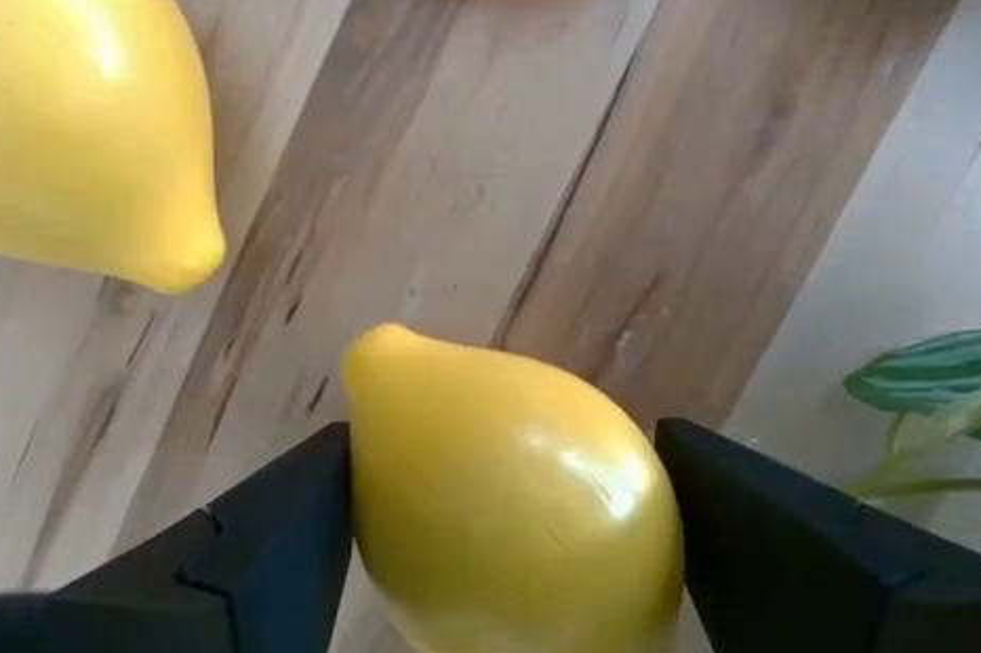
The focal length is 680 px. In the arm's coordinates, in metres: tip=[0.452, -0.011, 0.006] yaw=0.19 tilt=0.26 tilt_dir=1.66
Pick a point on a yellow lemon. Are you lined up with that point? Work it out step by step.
Yellow lemon: pixel (514, 517)
Where the gripper would land: (519, 441)
Offset right in the picture ≈ -0.004 m
Offset up in the picture ≈ 0.000 m
Picture right, in the arm's axes = (cos(yaw), sin(yaw)) = (cos(0.19), sin(0.19)) = (0.982, 0.189)
Picture up, in the arm's axes = (-sin(yaw), cos(yaw)) = (-0.189, 0.982)
Move = offset right × picture right + offset up × picture up = -0.004 × (0.982, 0.189) + 0.000 × (-0.189, 0.982) = (-0.004, -0.001) m
Goal = tip + move = (0.452, -0.011) + (-0.004, -0.001) = (0.448, -0.012) m
Length of the move = √((-0.004)² + (-0.001)²) = 0.004 m
Lined up (within 0.02 m)? 0.004 < 0.02, so yes
